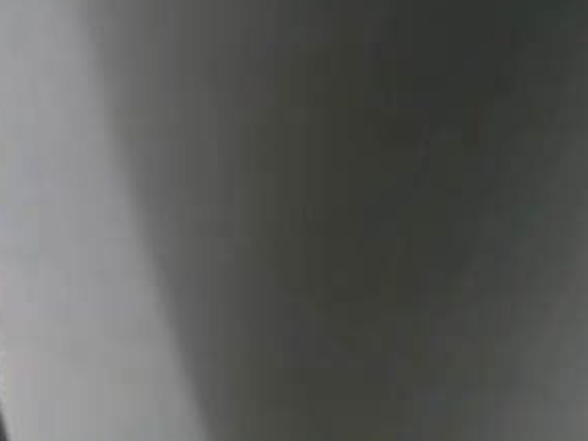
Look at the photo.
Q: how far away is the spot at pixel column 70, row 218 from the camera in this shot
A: About 5.7cm.
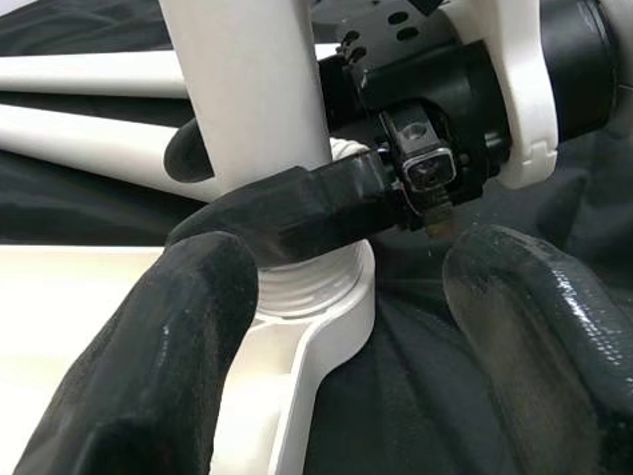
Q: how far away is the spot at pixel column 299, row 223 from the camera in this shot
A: About 14.1cm.
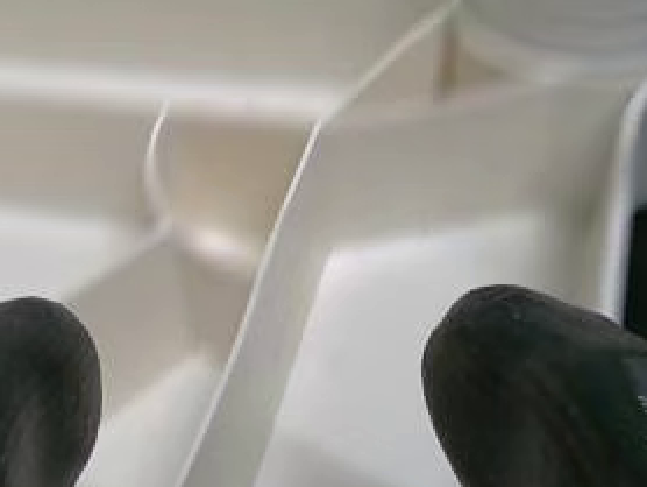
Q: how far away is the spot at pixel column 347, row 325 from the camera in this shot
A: About 19.3cm.
